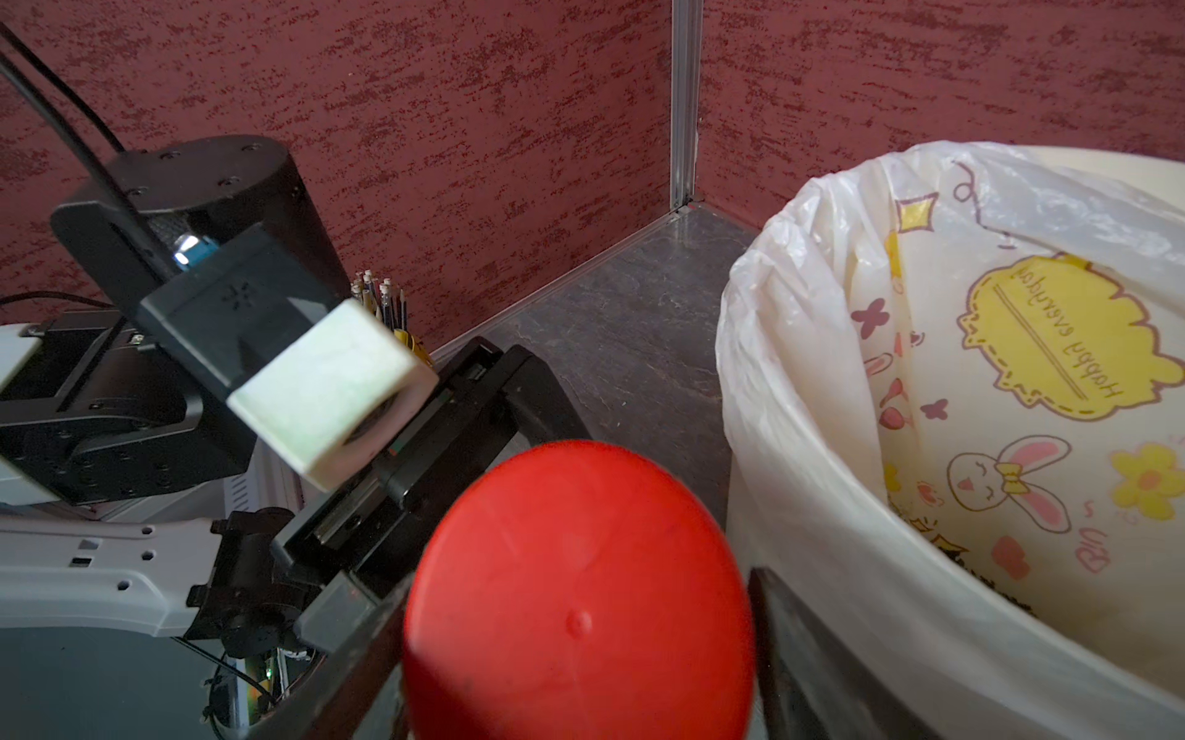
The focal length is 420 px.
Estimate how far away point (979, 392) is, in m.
0.267
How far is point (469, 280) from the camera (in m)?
0.666
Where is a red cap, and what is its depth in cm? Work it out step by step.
Position in the image: (577, 628)
Endpoints: (411, 590), (744, 590)
Span in the image = 744 − 411 = 333 px
True span ≈ 5.7 cm
Distance from the camera = focal length × true span ÷ span in the image = 420 × 5.7 ÷ 333 = 7.2 cm
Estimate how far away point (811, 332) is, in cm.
20.1
